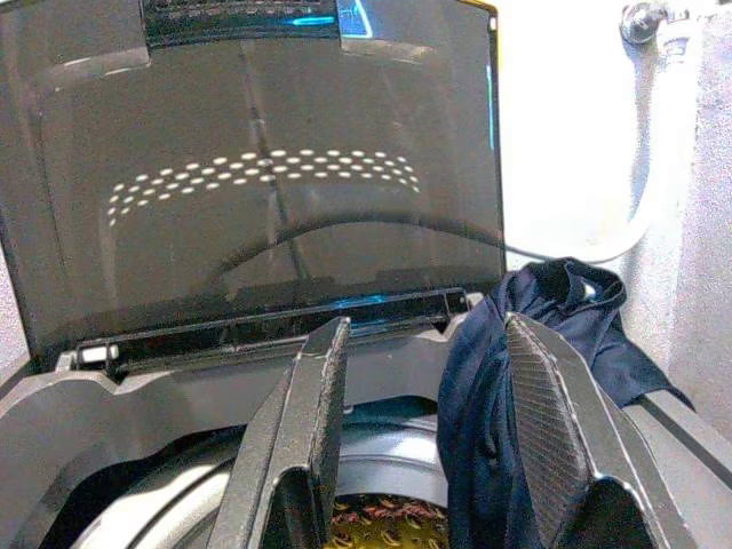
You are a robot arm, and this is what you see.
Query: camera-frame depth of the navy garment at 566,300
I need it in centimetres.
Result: About 34.7cm.
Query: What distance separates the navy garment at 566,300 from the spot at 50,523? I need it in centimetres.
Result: About 41.1cm.
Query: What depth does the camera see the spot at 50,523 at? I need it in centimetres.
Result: About 33.6cm.
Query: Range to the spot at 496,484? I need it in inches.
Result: About 13.7in.
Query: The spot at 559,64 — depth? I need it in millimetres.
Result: About 584mm.
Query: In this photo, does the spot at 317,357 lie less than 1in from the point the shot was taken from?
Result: No.
